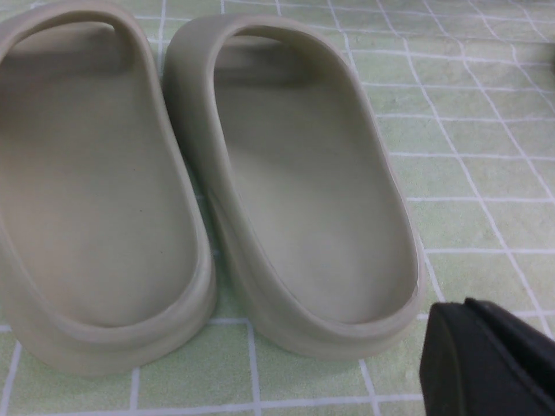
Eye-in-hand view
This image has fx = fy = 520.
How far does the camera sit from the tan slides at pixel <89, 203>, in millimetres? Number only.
245
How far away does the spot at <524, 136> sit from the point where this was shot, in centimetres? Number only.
36.5
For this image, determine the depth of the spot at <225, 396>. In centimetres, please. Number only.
20.6
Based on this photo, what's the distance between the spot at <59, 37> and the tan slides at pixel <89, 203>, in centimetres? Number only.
11.9
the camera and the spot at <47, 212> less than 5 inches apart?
no
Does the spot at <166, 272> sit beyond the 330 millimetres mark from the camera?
no
